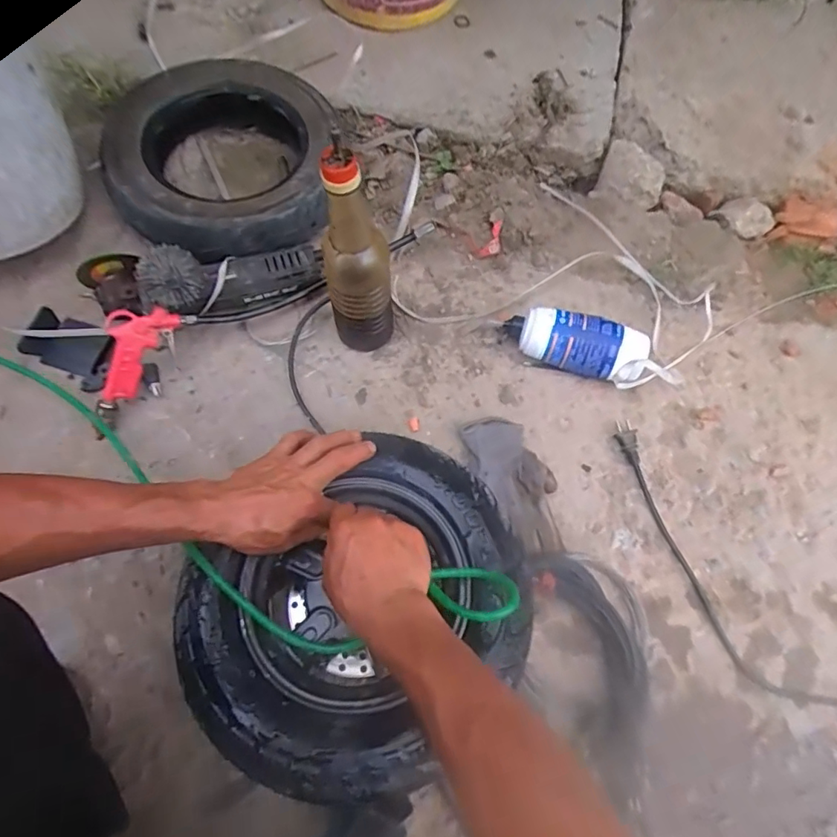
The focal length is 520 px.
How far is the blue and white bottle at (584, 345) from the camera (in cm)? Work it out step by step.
Edges: (522, 324), (649, 359)
Real span ≈ 17.2 cm
Span in the image = sqrt((649 - 522)^2 + (359 - 324)^2) = 132 px
Distance from the camera = focal length * real span / span in the image = 520 * 17.2 / 132 = 67.8 cm
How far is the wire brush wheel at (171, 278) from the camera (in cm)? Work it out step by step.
Edges: (135, 278), (208, 278)
Real span ≈ 8.9 cm
Span in the image = 208 - 135 = 73 px
Distance from the camera = focal length * real span / span in the image = 520 * 8.9 / 73 = 63.4 cm
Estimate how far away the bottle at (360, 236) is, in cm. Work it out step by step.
Edges: (348, 148), (361, 352)
Real span ≈ 22.6 cm
Span in the image = sqrt((361 - 348)^2 + (352 - 148)^2) = 204 px
Distance from the camera = focal length * real span / span in the image = 520 * 22.6 / 204 = 57.6 cm
